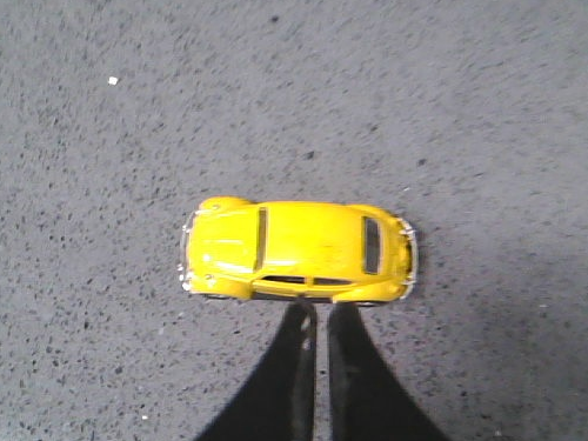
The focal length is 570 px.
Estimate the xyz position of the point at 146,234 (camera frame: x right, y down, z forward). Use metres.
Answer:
(-0.075, 0.007, 0.299)

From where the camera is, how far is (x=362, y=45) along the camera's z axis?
33.2 cm

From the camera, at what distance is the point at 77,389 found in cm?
27.5

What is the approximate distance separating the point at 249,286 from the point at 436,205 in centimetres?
10.7

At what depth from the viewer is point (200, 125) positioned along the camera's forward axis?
318 millimetres

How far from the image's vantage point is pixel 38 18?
0.34 meters

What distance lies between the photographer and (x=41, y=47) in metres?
0.33

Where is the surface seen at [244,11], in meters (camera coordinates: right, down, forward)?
(-0.030, -0.126, 0.342)

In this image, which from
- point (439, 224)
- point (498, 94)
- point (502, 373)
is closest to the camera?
point (502, 373)

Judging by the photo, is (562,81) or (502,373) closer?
(502,373)

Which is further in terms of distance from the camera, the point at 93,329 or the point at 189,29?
the point at 189,29

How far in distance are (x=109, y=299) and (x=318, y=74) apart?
0.16 meters

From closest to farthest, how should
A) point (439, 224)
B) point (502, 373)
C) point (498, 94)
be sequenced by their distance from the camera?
point (502, 373)
point (439, 224)
point (498, 94)

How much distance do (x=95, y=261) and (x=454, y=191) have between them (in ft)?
0.61

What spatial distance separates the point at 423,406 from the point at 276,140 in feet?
0.50

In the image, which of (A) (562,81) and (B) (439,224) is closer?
(B) (439,224)

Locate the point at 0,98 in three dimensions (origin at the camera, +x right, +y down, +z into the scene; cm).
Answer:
(-16.1, -6.8, 32.4)

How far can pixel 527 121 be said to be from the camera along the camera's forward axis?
314 mm

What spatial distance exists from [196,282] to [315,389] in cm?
18.8

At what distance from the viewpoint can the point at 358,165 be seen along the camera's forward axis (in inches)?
12.14

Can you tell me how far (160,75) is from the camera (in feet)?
1.07

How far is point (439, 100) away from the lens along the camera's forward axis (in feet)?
1.05

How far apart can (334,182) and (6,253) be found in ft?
0.55
